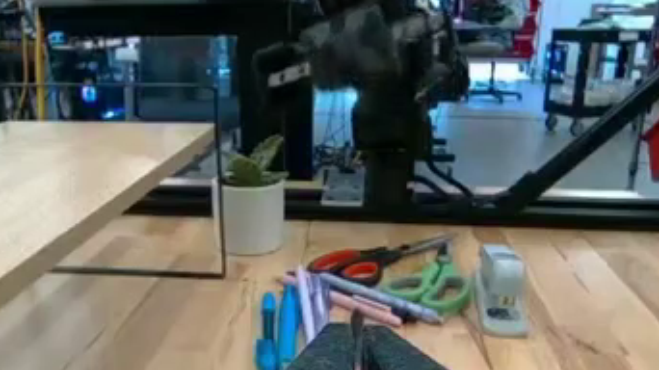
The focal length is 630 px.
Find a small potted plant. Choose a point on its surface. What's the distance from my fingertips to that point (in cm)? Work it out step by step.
Where the fingertips would meet: pixel (361, 354), depth ~ 11.0 cm
Small potted plant: pixel (253, 187), depth ~ 63.9 cm
Ahead = object depth - fingertip depth = 63.9 - 11.0 = 52.9 cm
Right of the fingertips ~ -6.2 cm
Down from the fingertips ~ -7.8 cm
Total distance = sqrt(ahead**2 + right**2 + down**2) = sqrt(52.9**2 + (-6.2)**2 + (-7.8)**2) = 53.8 cm
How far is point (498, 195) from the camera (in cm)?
76.2
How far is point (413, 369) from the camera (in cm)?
8.6
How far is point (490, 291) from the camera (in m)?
0.529
